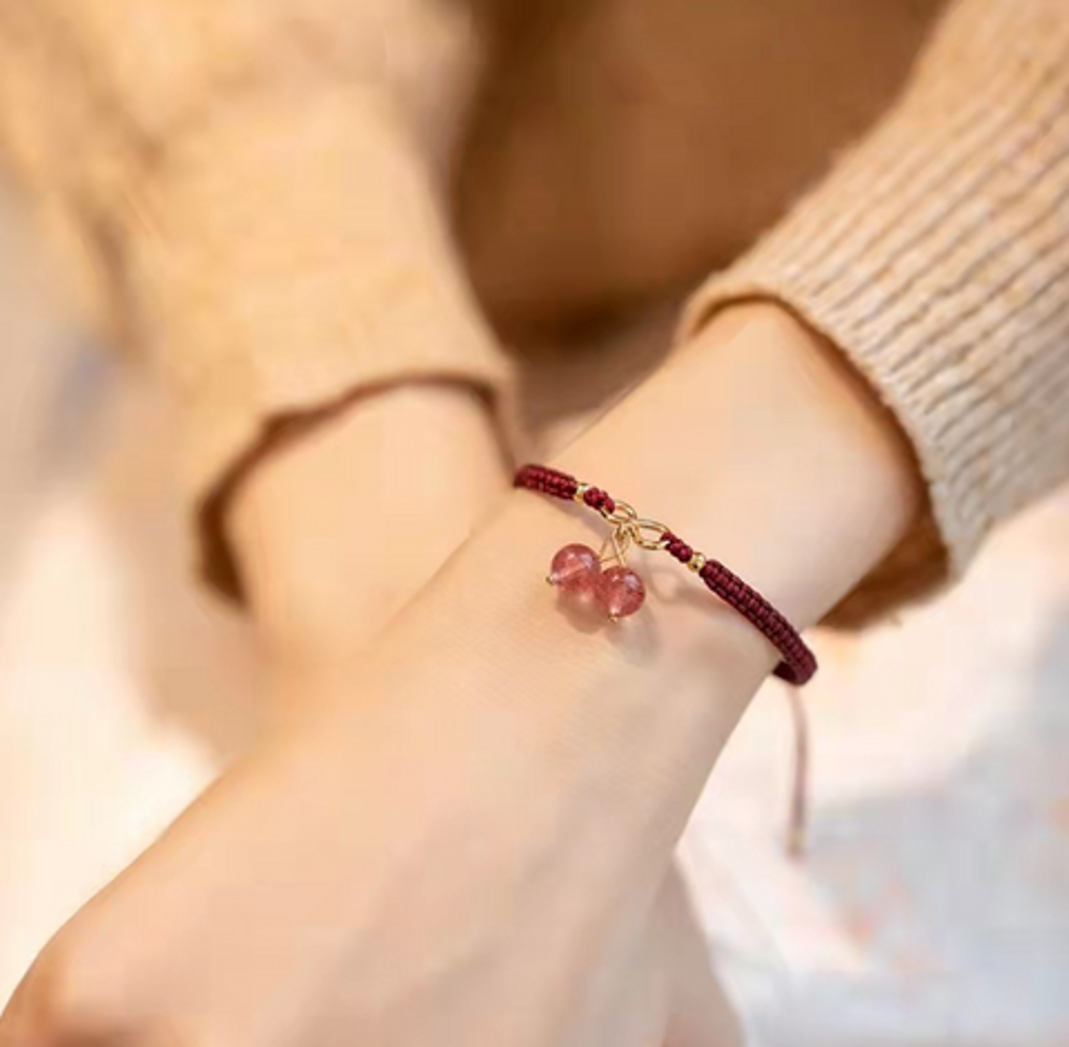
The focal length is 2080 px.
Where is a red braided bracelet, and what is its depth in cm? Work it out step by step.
Pixel: (629, 582)
Edges: (515, 484), (816, 660)
Size in pixels = sqrt((816 - 515)^2 + (660 - 484)^2) = 349 px
Actual size: about 5.7 cm
Depth = focal length * actual size / size in pixels = 2080 * 5.7 / 349 = 34.0 cm
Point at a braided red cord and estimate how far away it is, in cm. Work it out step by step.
Pixel: (709, 573)
Edges: (524, 466), (816, 660)
Size in pixels = sqrt((816 - 524)^2 + (660 - 466)^2) = 351 px
Actual size: about 5.8 cm
Depth = focal length * actual size / size in pixels = 2080 * 5.8 / 351 = 34.4 cm
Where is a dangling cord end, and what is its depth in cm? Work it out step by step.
Pixel: (798, 778)
Edges: (798, 689), (798, 860)
Size in pixels = 860 - 689 = 171 px
Actual size: about 3.8 cm
Depth = focal length * actual size / size in pixels = 2080 * 3.8 / 171 = 46.2 cm
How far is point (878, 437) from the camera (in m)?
0.360
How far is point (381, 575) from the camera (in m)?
0.390
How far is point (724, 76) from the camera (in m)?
0.457
